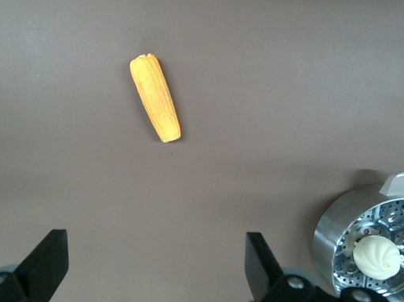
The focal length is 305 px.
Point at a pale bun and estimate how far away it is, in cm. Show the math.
Location: (376, 254)
Opposite edges: (376, 236), (376, 279)
Size in pixels = 279 - 236 = 43 px
True size ≈ 7.9 cm
Depth = focal length * true size / size in pixels = 305 * 7.9 / 43 = 56.0 cm
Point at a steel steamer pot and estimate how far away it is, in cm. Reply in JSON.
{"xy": [342, 229], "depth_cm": 51.0}
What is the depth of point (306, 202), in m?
0.580
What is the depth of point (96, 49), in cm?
54.0
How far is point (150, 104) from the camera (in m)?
0.509
